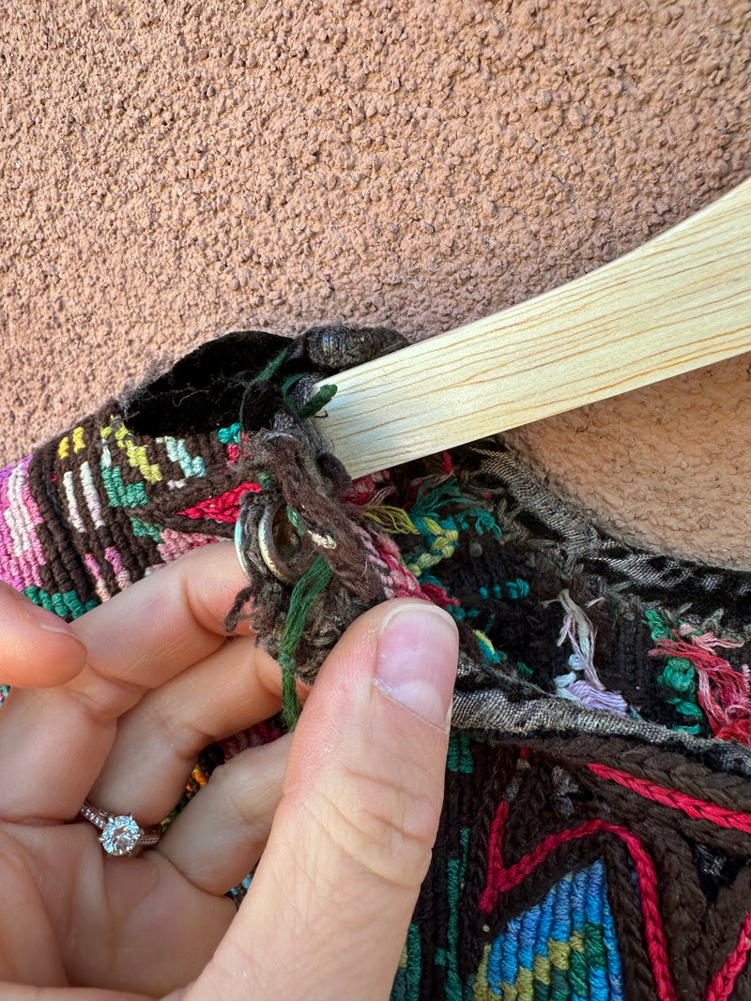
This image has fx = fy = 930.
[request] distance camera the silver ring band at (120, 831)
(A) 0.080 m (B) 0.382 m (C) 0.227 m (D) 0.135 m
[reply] D
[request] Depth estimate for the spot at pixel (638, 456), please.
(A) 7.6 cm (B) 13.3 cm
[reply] B
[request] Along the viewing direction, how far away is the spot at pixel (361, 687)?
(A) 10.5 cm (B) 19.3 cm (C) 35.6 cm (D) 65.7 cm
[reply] A
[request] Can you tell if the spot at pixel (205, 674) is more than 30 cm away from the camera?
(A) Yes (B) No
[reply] B
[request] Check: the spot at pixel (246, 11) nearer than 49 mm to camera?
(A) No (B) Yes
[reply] A
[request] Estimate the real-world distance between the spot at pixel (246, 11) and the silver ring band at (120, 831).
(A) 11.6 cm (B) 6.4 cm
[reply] A
